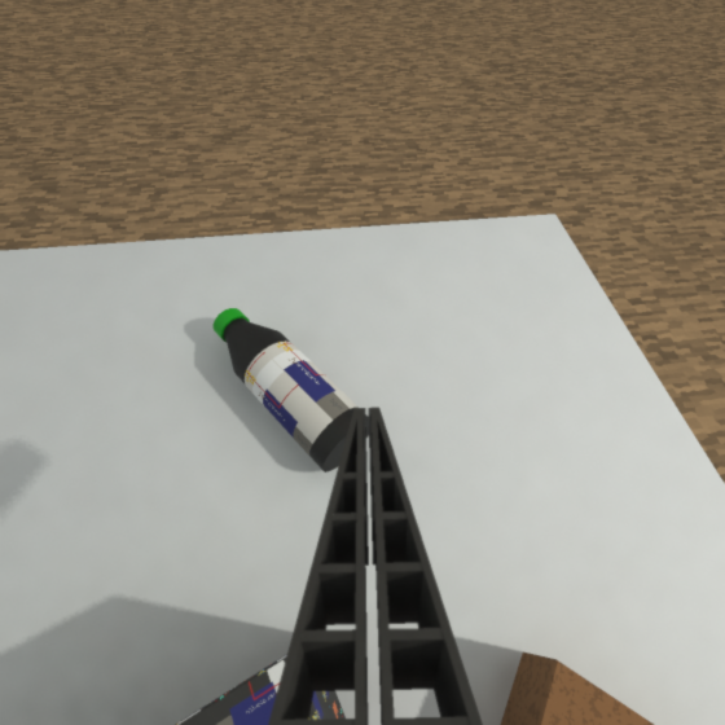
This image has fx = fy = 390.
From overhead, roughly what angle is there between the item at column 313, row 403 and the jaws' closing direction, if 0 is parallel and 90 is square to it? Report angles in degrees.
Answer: 47°
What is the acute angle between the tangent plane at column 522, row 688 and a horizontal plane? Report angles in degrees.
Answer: 90°
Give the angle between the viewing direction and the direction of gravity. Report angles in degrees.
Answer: 33°
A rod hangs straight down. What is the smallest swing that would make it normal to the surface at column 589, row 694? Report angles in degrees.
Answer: 0°
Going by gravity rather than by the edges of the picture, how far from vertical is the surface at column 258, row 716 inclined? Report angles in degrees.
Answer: 90°
